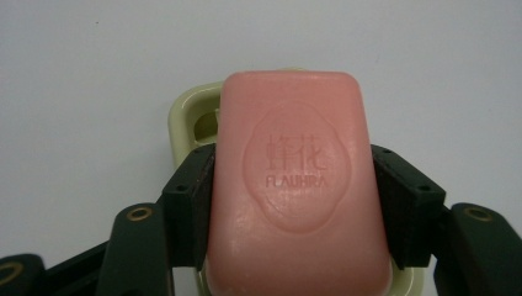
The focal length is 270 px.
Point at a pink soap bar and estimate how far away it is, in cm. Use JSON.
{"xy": [298, 237], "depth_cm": 6.9}
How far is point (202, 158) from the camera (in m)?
0.09
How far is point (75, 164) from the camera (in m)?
0.15
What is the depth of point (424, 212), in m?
0.07
